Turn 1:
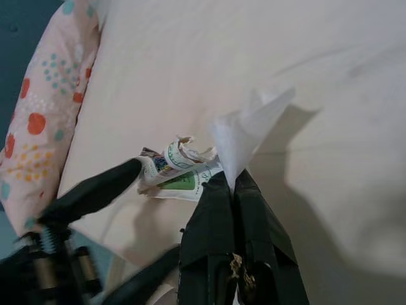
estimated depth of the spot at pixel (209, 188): 3.2 inches
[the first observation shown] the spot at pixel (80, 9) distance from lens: 26.6 inches
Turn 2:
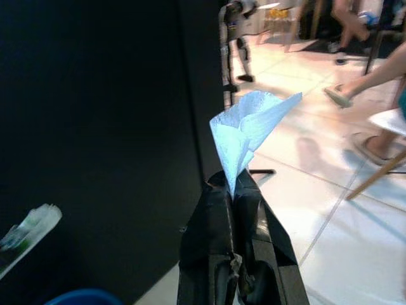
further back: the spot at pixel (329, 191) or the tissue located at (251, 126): the spot at pixel (329, 191)
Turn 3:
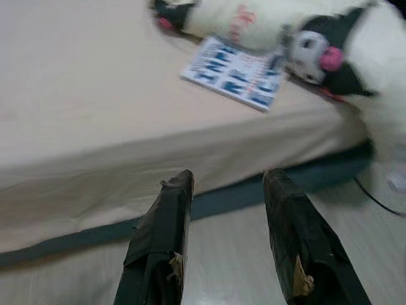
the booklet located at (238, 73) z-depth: 22.2 inches
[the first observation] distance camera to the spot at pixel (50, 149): 25.6 inches
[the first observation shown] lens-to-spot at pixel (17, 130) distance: 26.0 inches
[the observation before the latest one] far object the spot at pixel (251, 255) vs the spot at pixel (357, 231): the spot at pixel (357, 231)
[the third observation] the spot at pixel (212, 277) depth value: 29.5 inches
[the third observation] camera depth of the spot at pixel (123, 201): 24.2 inches
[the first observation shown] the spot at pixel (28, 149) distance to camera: 25.1 inches
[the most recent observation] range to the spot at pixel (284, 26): 21.2 inches
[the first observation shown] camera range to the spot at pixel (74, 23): 26.5 inches
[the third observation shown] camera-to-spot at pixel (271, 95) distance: 21.0 inches
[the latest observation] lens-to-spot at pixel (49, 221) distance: 23.5 inches
